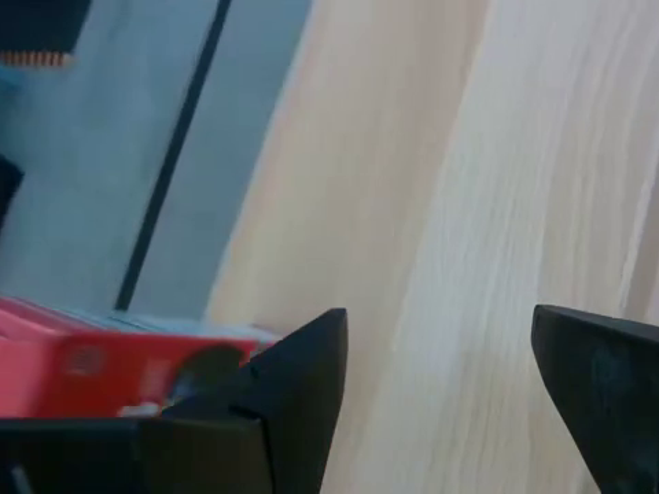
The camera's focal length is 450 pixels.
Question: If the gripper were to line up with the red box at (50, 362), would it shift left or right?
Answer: left

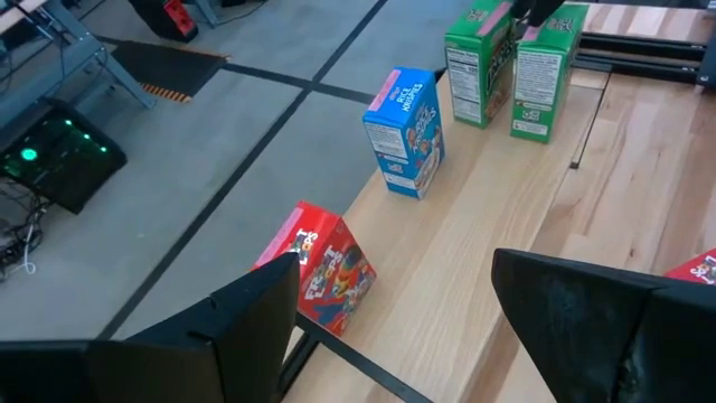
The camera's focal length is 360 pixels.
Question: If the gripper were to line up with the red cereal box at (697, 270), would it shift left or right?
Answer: right

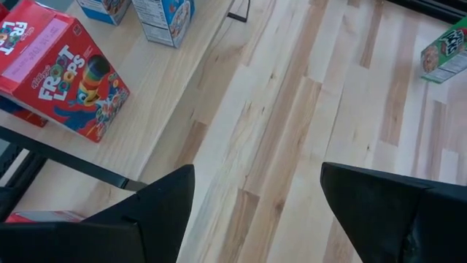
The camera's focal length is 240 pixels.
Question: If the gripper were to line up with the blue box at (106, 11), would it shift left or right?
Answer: left

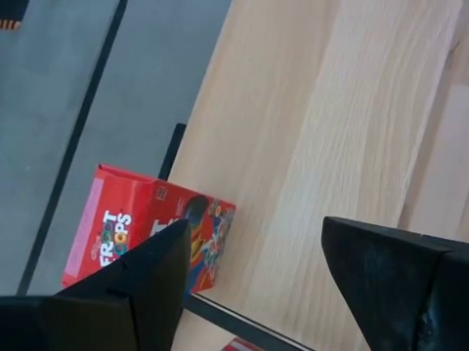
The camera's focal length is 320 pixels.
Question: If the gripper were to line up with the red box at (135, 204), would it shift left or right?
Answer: left

